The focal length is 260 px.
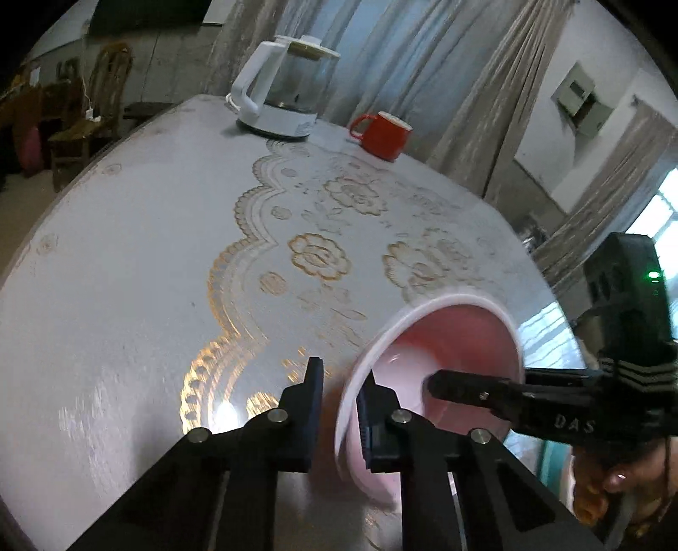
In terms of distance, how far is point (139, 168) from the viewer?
0.656 feet

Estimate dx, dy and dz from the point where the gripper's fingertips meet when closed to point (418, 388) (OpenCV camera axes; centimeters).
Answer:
(5.3, 2.5, 2.5)

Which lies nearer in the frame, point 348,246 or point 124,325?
point 124,325

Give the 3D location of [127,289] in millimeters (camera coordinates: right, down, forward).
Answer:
(-141, -4, 134)

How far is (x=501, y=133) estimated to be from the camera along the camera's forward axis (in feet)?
4.007

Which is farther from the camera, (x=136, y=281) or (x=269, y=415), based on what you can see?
(x=136, y=281)

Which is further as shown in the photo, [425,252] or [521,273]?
[521,273]

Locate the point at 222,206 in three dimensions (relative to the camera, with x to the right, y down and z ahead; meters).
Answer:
(-0.107, -0.083, 0.216)

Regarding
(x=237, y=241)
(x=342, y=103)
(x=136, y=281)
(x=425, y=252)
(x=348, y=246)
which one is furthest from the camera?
(x=342, y=103)

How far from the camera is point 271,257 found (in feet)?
0.673

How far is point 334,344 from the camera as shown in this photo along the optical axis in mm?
181

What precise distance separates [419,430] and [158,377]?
134mm

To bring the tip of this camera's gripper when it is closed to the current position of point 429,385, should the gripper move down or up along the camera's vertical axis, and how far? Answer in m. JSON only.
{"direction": "down", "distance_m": 0.022}

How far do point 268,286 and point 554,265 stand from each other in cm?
265.9

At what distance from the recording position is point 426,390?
155 millimetres

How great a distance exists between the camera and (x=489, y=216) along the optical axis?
2.043 feet

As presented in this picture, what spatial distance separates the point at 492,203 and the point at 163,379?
6.626 feet

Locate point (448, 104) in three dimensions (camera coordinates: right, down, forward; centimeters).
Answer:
(73.5, -125.6, 125.3)

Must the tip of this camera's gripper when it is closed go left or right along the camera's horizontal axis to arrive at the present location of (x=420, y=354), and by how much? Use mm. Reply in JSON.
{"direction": "right", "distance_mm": 52}

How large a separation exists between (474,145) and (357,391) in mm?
1829

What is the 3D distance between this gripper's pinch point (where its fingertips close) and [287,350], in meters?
0.045

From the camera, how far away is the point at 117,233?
0.151 m

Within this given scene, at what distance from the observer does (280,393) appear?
0.145 m

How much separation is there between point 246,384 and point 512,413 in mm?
142

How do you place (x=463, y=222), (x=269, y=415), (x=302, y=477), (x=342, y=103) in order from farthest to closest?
(x=342, y=103), (x=463, y=222), (x=302, y=477), (x=269, y=415)

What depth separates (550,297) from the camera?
510mm

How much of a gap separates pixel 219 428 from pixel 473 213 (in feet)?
2.097
